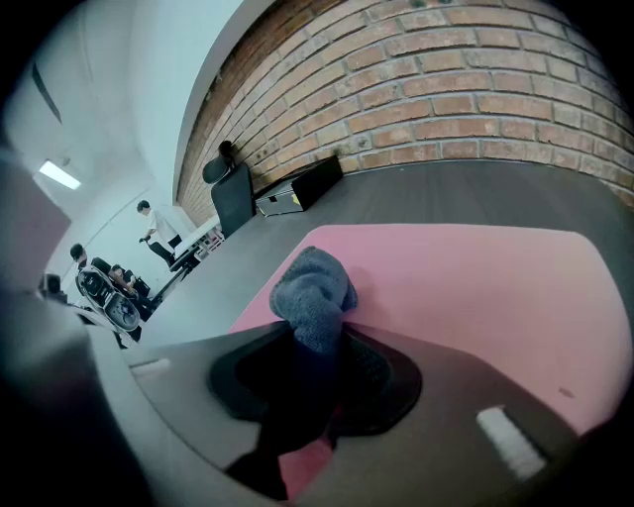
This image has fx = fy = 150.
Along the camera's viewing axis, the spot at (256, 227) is 44.6 centimetres out.
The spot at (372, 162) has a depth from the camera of 42.7 centimetres.
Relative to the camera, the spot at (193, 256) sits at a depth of 85.9 centimetres.
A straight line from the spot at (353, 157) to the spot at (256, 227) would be 39.1 centimetres long.
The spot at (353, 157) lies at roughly 44.9 centimetres from the camera.
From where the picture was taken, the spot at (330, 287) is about 10.6 centimetres away.
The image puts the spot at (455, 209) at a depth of 16.7 centimetres.
